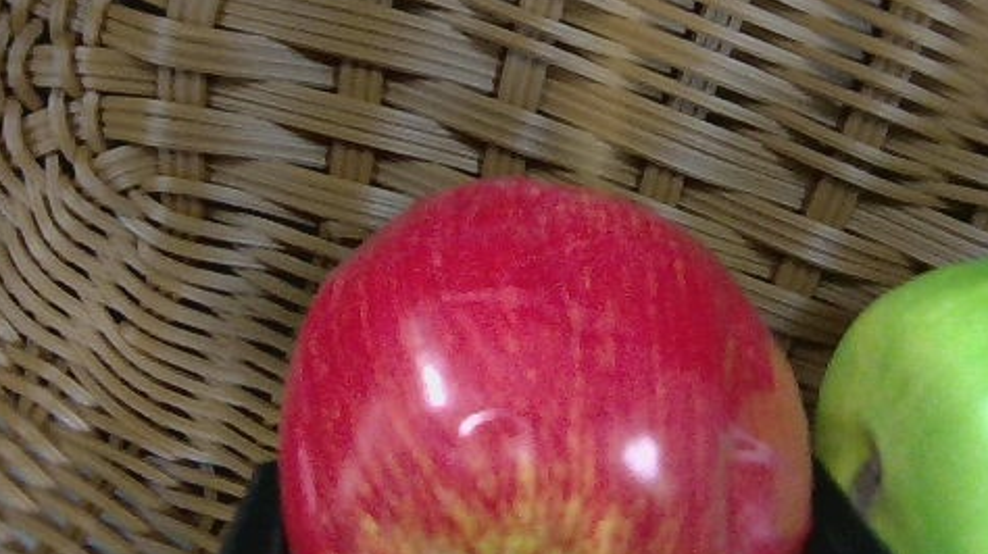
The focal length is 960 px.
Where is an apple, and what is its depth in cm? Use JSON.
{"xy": [549, 432], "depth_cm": 11.9}
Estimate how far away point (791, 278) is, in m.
0.195
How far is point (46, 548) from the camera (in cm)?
18.5
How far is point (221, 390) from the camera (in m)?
0.201
